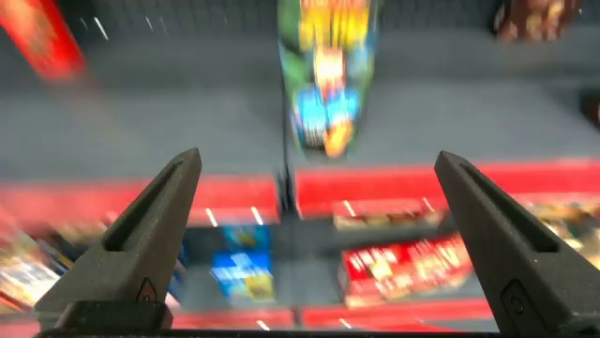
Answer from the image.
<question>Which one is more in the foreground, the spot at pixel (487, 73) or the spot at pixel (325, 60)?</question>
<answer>spot at pixel (325, 60)</answer>
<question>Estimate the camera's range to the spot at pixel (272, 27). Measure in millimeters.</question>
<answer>475</answer>
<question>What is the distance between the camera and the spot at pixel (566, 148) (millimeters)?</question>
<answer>301</answer>
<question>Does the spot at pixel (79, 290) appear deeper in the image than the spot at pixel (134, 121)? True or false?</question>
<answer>False.</answer>
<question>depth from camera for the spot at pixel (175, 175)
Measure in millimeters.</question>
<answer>102</answer>
